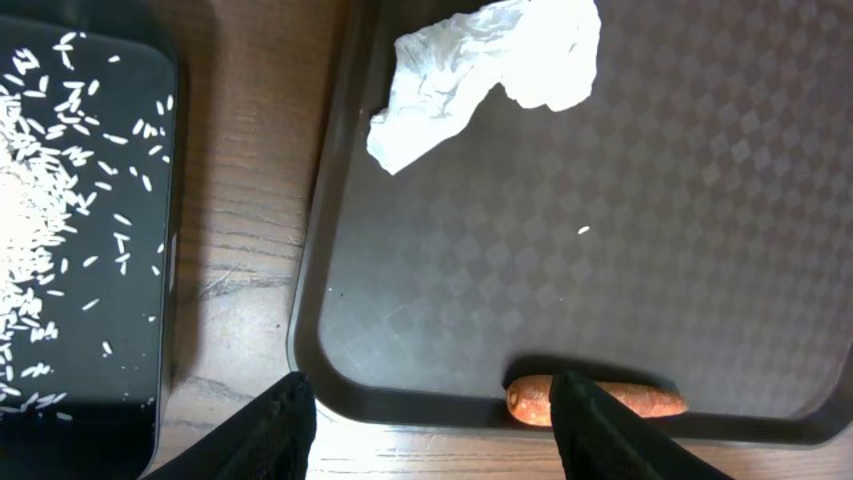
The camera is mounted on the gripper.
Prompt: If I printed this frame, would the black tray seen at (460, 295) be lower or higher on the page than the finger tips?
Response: The black tray seen at (460, 295) is higher in the frame.

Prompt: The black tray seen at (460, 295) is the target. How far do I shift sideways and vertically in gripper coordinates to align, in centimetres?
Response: To line the gripper up with the black tray seen at (460, 295) in its own frame, it should move 1.7 centimetres to the right and 5.5 centimetres down.

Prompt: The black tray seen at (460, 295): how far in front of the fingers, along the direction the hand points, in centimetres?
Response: About 12.4 centimetres along the axis.

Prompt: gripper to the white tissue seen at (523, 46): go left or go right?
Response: It's right for the white tissue seen at (523, 46).

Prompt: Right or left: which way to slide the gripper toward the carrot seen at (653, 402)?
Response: Looks like right.

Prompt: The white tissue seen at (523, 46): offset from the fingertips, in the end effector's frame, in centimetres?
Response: You'd move 3.9 centimetres to the right, 6.6 centimetres up and 12.4 centimetres forward.

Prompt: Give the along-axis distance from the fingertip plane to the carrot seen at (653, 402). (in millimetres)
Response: Something like 120 millimetres.

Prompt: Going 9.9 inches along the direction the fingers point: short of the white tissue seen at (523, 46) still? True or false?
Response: False.

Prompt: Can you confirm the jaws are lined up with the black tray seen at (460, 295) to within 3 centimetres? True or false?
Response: False.

